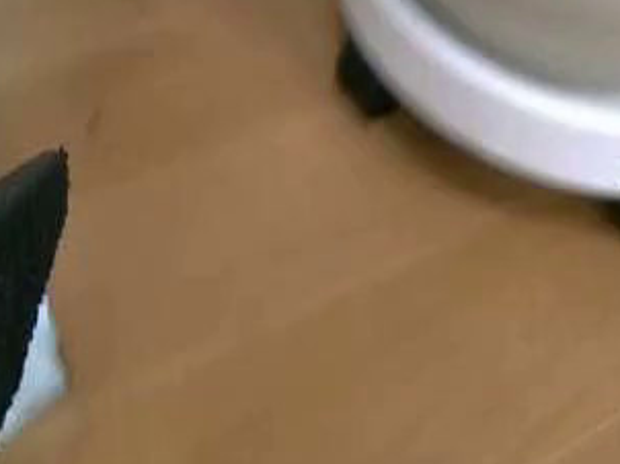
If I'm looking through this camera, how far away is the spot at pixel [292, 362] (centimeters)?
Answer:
45.5 cm
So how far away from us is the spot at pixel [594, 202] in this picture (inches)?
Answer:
21.0 in
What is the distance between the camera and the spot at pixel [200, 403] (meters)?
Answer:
0.438 m
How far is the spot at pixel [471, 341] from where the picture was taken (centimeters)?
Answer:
46.7 cm
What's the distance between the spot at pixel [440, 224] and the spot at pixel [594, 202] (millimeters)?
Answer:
125 mm
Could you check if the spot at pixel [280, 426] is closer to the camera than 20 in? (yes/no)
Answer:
Yes
